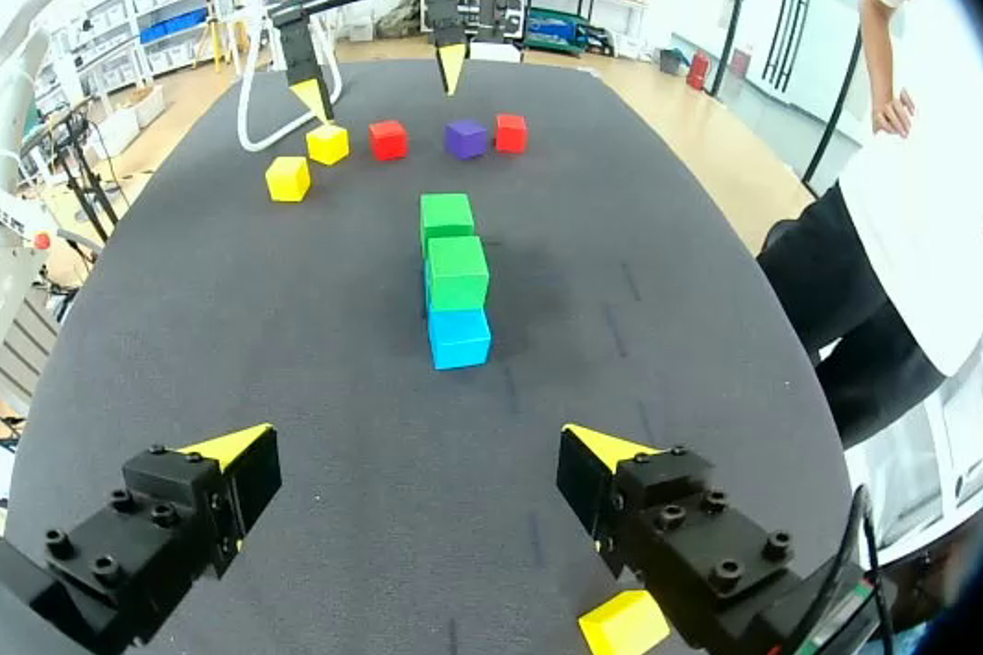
Input: Answer farther or closer: relative to the camera, which way must the green cube at (460,275) move to reach the yellow cube at (286,178)?
Output: Farther
Input: Horizontal position check: is the yellow cube at (286,178) right or left of the purple cube at (467,141) in the image?
Output: Left
Input: Is the width of the green cube at (460,275) too great for fingers that open to 10mm?
Output: Yes
Input: depth check: moving the green cube at (460,275) to the purple cube at (467,141), does it go closer to the camera or farther from it?
Output: Farther
Input: Relative to the green cube at (460,275), tell me if the yellow cube at (286,178) is right or left in the image.
Output: Left
Input: Which way in the image, up or down, should the robot move the green cube at (460,275) to put it at the purple cube at (467,141)?
Output: Up
Input: Starting from the red cube at (390,137), which way in the image do you go to reach the green cube at (460,275): up or down?
Output: Down
Input: Is the red cube at (390,137) farther from the camera or closer to it than the green cube at (460,275)?
Output: Farther
